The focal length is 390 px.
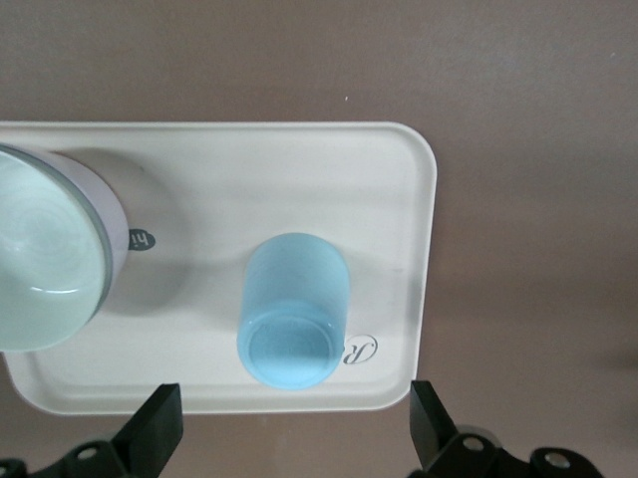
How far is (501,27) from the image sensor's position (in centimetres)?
22.7

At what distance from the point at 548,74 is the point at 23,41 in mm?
313

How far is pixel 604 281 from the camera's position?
0.289 m

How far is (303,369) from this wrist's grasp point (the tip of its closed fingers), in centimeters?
4.2

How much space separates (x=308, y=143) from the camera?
0.246 metres

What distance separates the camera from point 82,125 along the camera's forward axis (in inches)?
9.22

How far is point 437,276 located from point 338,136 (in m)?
0.124

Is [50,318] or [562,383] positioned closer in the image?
[50,318]

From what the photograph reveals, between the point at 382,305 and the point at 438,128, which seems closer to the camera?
the point at 438,128

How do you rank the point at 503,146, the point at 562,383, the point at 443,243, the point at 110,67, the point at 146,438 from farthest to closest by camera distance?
the point at 562,383 → the point at 443,243 → the point at 503,146 → the point at 110,67 → the point at 146,438

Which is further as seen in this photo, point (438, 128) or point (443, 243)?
point (443, 243)

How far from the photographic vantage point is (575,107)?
0.245 m

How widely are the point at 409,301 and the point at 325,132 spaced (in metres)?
0.137

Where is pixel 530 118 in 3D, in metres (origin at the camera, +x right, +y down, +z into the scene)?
(0.134, -0.081, 0.246)

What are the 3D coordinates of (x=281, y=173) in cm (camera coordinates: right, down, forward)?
(-2.6, -4.5, 25.2)

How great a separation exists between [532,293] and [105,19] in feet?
1.104

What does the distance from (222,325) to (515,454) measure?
288 mm

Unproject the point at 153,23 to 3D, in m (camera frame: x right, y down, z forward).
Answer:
(-0.097, -0.127, 0.220)

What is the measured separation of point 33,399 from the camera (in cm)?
30.1

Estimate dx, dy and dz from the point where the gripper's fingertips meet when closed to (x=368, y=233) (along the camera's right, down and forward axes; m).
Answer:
(0.042, -0.069, 0.104)

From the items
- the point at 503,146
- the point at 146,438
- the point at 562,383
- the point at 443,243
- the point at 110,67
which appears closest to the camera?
the point at 146,438

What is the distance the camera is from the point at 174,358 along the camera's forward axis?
298 millimetres

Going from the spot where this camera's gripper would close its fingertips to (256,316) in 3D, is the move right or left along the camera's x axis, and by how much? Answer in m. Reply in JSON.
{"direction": "left", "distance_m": 0.023}

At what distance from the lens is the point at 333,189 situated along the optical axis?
0.257 meters

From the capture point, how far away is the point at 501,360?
0.311 metres

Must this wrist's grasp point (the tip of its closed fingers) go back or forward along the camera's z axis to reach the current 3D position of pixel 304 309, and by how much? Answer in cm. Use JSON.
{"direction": "forward", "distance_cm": 3.2}

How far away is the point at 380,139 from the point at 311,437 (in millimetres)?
253
